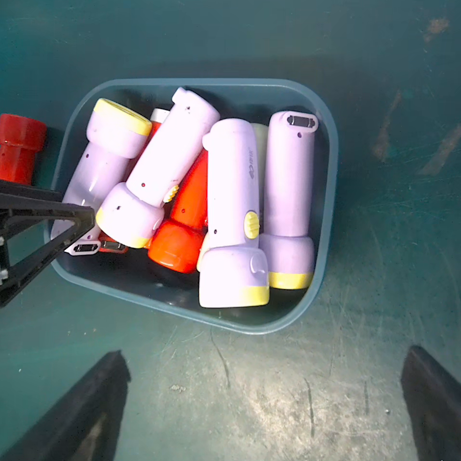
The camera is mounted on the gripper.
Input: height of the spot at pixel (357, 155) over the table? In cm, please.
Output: It's 0.0 cm up.
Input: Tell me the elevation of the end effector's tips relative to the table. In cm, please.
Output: I'd estimate 17.7 cm.
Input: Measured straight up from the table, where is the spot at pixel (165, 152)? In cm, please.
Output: Its height is 7.0 cm.
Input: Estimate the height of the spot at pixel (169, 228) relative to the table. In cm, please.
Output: It's 5.1 cm up.
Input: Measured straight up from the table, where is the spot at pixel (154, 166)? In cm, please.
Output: It's 7.1 cm up.
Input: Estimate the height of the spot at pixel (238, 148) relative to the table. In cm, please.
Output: It's 7.4 cm up.
